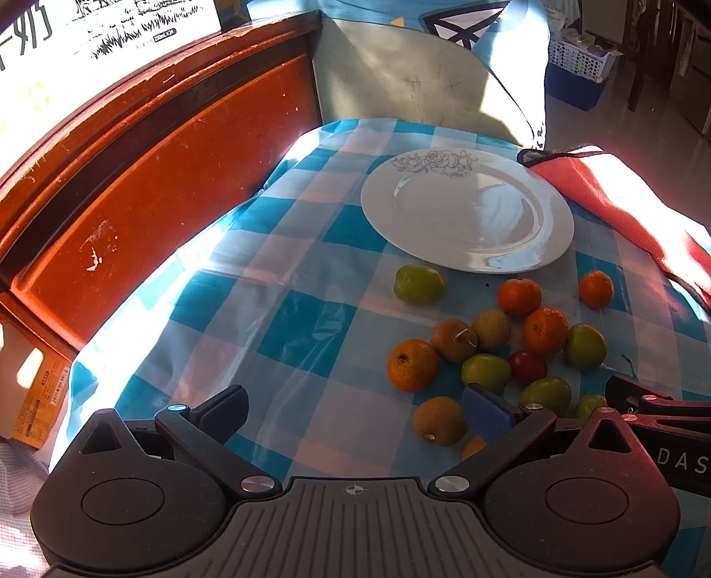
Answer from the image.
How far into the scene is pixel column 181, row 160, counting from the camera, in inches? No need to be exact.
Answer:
Approx. 10 inches.
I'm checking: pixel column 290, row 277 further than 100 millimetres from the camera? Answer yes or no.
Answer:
Yes.
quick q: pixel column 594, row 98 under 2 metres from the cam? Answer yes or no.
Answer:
Yes.
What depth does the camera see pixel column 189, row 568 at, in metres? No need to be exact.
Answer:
Approx. 0.03 metres.
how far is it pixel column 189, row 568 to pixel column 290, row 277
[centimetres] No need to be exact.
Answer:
Approx. 24 centimetres.
